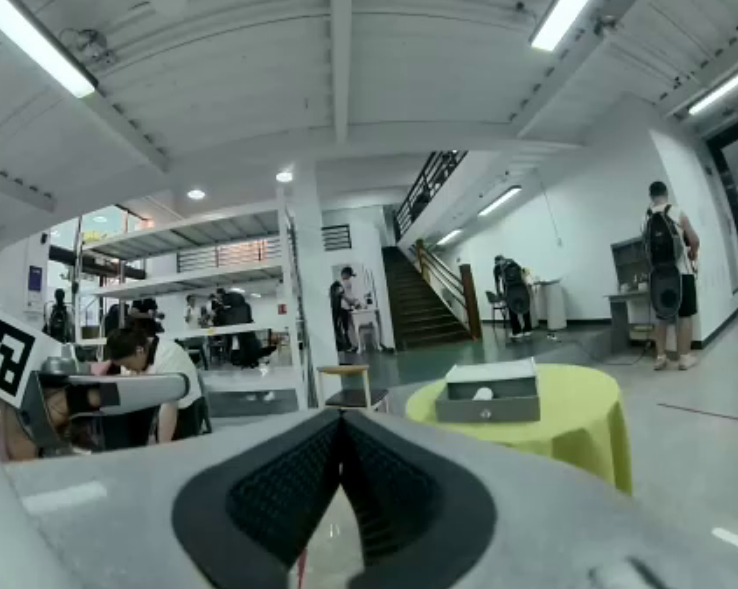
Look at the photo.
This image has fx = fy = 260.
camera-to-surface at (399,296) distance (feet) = 15.6
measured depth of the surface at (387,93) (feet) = 6.7
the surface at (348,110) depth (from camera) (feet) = 7.2
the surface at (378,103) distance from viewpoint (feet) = 7.1
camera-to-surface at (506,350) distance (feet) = 10.1
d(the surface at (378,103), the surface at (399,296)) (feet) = 10.5
